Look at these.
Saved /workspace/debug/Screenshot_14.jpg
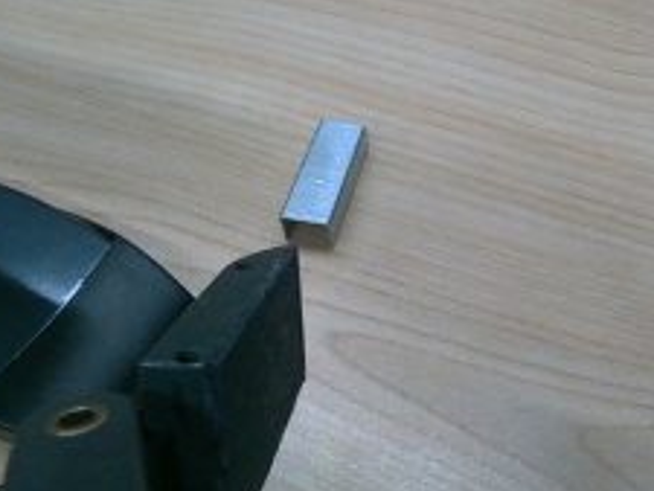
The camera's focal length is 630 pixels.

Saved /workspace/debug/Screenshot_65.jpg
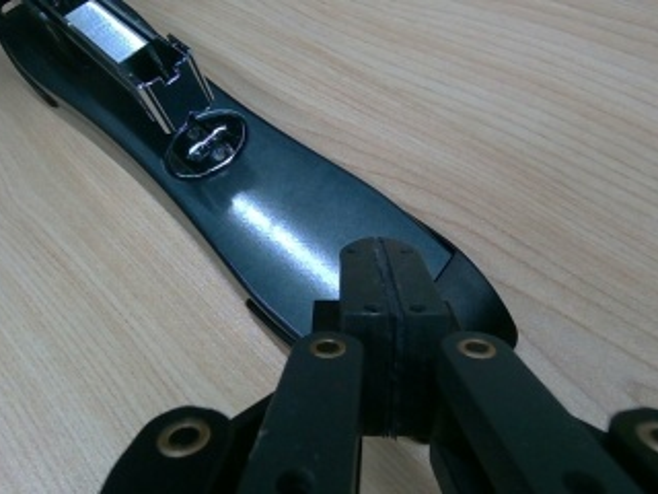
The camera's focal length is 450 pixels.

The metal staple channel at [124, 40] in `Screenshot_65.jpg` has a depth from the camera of 131 mm.
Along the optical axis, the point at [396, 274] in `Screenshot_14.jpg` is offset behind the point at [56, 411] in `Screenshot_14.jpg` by 86 mm.
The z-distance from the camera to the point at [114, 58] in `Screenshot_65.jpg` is 128 mm.
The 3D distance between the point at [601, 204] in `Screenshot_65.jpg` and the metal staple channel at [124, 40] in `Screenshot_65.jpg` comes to 151 mm.
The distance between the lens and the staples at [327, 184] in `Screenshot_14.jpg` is 163 mm.
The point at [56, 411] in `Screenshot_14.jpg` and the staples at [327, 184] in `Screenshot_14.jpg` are 102 mm apart.
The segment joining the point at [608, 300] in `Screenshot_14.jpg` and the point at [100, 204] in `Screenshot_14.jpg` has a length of 134 mm.
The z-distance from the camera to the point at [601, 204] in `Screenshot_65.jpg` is 134 mm.
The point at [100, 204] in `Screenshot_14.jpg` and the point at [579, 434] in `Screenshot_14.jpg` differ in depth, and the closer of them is the point at [579, 434] in `Screenshot_14.jpg`.
